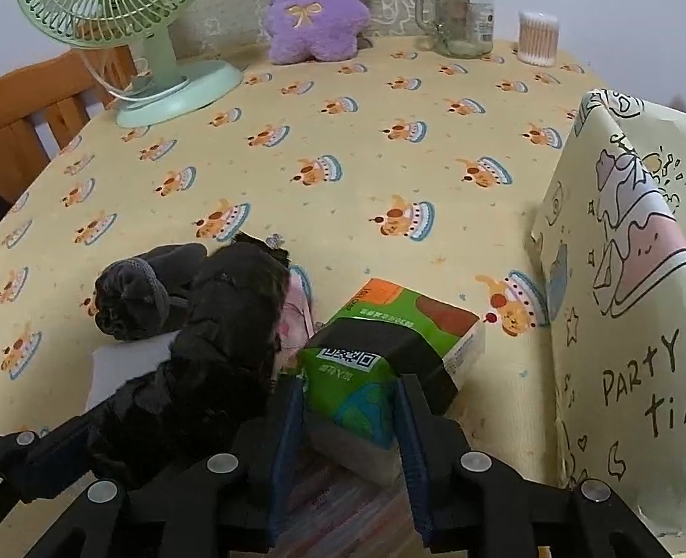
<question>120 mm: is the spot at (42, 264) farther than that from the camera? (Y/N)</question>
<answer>Y</answer>
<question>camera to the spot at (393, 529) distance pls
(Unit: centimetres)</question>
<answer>12.2 cm</answer>
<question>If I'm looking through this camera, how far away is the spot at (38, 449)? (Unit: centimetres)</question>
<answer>8.9 cm</answer>
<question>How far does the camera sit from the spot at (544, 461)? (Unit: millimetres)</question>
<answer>130 mm</answer>
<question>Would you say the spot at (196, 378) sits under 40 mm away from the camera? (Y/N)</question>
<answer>N</answer>
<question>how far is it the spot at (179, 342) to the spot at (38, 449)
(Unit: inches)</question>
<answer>2.4 in</answer>
